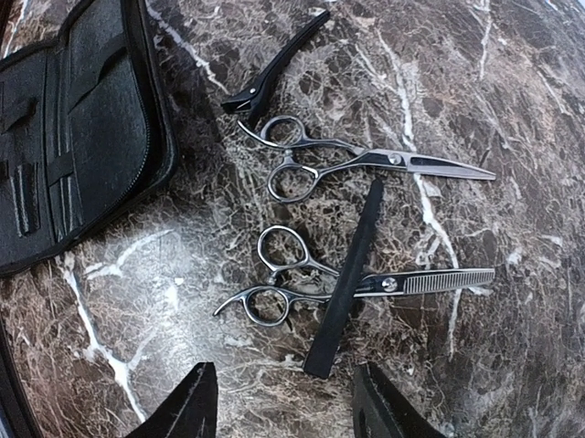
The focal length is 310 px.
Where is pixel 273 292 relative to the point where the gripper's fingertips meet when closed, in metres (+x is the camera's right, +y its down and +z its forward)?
(-0.006, -0.011, 0.078)

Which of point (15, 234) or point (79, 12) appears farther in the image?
point (79, 12)

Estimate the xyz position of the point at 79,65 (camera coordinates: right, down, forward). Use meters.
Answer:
(-0.163, -0.123, 0.191)

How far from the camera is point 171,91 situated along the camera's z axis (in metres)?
0.198

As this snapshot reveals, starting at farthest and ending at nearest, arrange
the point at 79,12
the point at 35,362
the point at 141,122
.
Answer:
the point at 79,12 > the point at 35,362 > the point at 141,122

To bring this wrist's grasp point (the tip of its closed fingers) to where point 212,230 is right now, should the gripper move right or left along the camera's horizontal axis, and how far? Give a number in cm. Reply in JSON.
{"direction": "left", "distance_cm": 4.2}

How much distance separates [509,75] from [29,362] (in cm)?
44.3

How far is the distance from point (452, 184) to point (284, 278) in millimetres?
118

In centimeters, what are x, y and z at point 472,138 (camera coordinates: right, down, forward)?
(12.7, -5.5, 18.1)

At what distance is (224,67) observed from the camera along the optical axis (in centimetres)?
19.9

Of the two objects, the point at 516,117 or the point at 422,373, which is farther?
the point at 516,117

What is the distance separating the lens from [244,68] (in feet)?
0.649

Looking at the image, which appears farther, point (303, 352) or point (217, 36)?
point (217, 36)

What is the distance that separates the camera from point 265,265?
0.574 feet

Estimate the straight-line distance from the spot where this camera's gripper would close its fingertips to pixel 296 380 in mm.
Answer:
80

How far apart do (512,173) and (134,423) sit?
0.306 meters

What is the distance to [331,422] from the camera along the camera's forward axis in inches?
6.17

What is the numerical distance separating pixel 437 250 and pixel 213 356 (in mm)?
145

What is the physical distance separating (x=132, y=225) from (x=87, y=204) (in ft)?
0.113

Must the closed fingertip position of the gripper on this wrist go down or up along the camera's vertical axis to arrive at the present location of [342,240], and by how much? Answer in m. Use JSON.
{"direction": "up", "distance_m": 0.040}

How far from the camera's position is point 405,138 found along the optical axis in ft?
0.601

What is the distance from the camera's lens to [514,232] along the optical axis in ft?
0.553

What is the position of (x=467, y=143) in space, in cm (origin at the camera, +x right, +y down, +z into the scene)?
(12.2, -5.1, 18.0)

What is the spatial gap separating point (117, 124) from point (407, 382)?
0.229m

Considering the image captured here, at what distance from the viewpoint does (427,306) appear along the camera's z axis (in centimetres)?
16.5

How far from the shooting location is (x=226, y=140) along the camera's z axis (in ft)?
0.620

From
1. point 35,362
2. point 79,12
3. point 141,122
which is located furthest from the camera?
point 79,12
